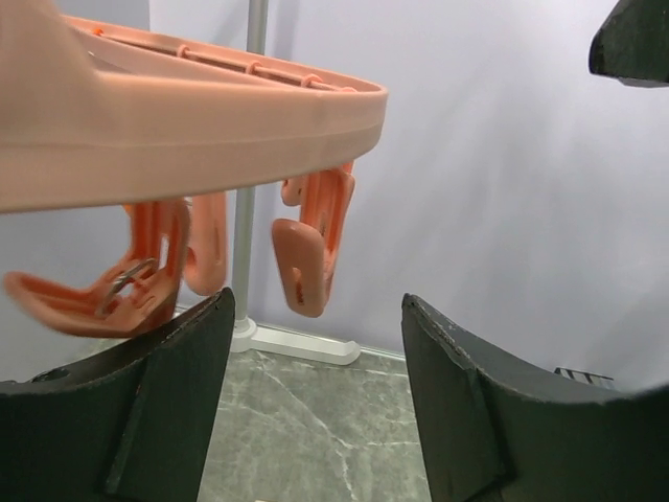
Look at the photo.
Q: distance between point 643,99 and point 142,332? Answer in mm. Digits only.
Answer: 641
how about point 112,431, is it farther than 56 millimetres from the camera
Yes or no?
Answer: Yes.
Where along the depth axis is point 142,332, counting from the camera? Answer in mm. Digits only.
Answer: 102
How much distance separates the camera from point 53,362? Answer in mm. Digits only.
Answer: 517
